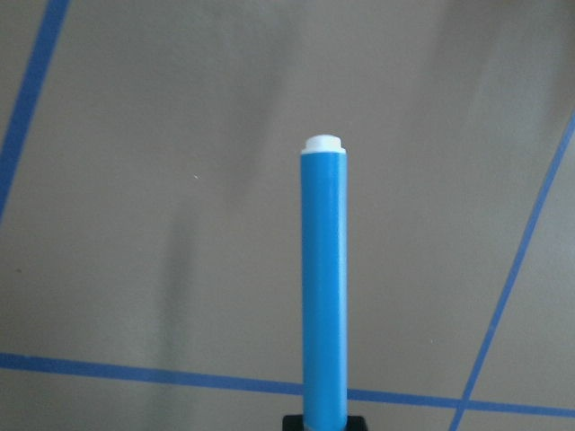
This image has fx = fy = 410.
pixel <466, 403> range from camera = 393 mm.
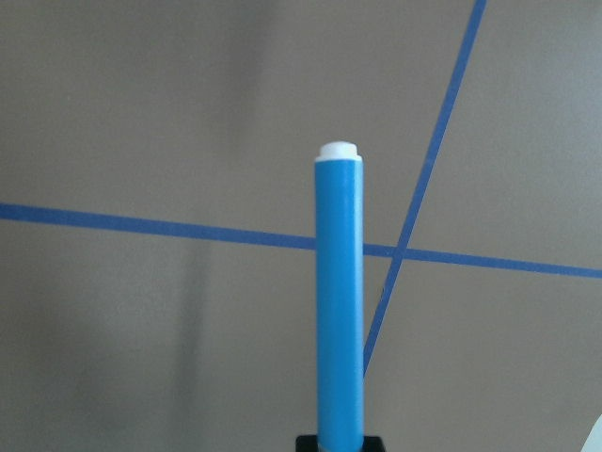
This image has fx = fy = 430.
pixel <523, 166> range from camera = 381 mm.
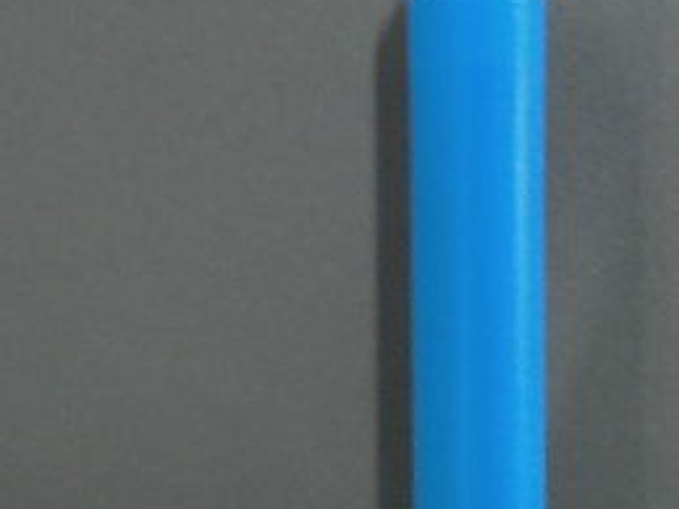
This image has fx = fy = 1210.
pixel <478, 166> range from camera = 133 mm.
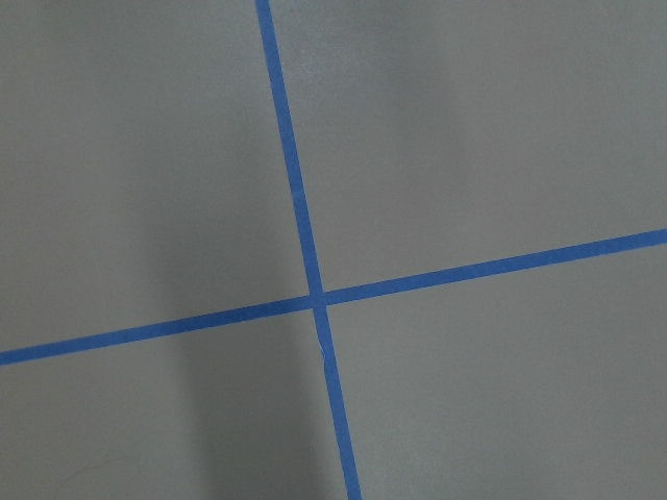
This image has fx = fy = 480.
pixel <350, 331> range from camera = 350 mm.
